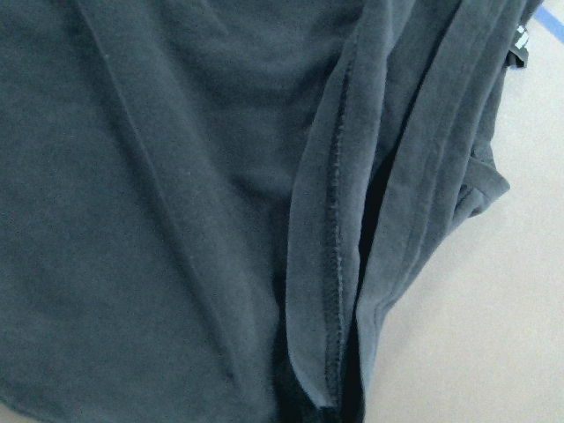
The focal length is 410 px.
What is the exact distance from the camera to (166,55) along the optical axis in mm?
172

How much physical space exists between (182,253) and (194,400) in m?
0.057

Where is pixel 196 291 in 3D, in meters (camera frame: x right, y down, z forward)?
(-0.034, 0.032, 0.161)

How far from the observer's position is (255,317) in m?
0.166

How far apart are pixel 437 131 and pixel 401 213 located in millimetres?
46

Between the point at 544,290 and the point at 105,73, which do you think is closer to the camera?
the point at 105,73

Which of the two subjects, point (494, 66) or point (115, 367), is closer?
point (115, 367)

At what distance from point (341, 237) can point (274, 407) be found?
75 mm

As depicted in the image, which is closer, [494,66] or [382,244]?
[382,244]

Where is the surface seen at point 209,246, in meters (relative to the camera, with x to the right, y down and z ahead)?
(-0.029, 0.014, 0.162)

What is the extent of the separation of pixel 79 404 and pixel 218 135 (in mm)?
117

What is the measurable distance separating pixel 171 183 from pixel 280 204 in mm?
48

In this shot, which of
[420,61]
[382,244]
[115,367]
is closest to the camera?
[115,367]

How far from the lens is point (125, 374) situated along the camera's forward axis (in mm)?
152

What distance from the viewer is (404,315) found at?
0.638 feet

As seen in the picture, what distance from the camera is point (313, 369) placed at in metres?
0.162

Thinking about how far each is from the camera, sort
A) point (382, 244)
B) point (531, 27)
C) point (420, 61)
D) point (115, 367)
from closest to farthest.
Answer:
point (115, 367)
point (382, 244)
point (420, 61)
point (531, 27)

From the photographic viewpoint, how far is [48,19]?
163 millimetres

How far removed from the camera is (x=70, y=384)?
14.8cm

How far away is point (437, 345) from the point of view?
0.647ft

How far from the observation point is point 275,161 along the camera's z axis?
18.2cm

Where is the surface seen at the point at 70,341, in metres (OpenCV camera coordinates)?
(-0.078, 0.048, 0.149)

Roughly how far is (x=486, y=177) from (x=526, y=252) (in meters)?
0.050
